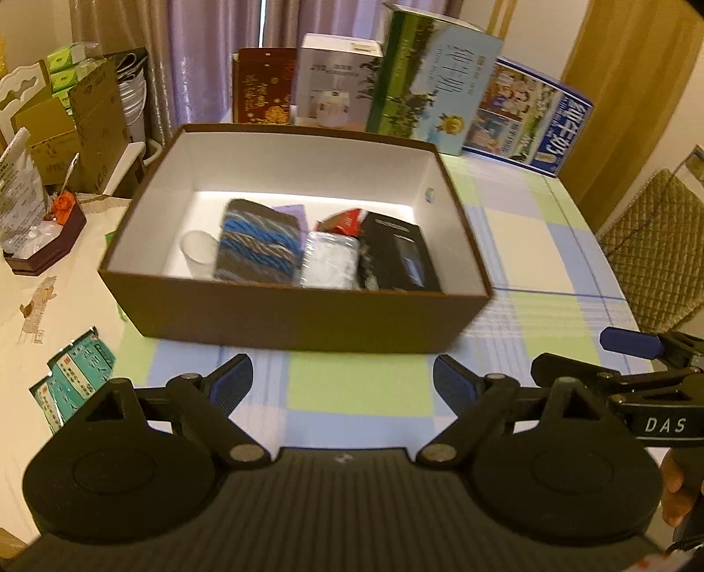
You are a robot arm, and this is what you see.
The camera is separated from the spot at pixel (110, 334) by 547 millimeters.
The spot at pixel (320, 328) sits 285 millimeters from the camera.
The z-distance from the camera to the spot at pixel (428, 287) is 336 millimeters.
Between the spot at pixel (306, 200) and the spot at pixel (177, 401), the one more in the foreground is the spot at pixel (177, 401).
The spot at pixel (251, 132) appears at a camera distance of 371 millimeters.
